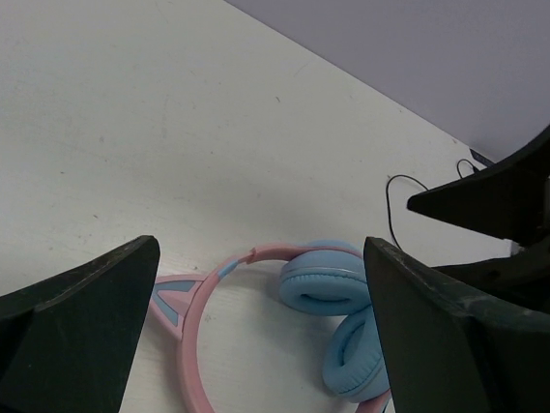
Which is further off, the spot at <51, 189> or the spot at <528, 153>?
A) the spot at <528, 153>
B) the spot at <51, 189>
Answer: B) the spot at <51, 189>
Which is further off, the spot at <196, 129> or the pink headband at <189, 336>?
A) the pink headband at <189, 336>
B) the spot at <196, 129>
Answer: B) the spot at <196, 129>
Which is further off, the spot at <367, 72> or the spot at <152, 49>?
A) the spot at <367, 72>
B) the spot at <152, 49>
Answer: A) the spot at <367, 72>
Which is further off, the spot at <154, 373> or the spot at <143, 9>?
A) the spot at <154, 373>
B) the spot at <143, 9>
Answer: B) the spot at <143, 9>
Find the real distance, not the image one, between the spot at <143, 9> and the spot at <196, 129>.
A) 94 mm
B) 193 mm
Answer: B) 193 mm
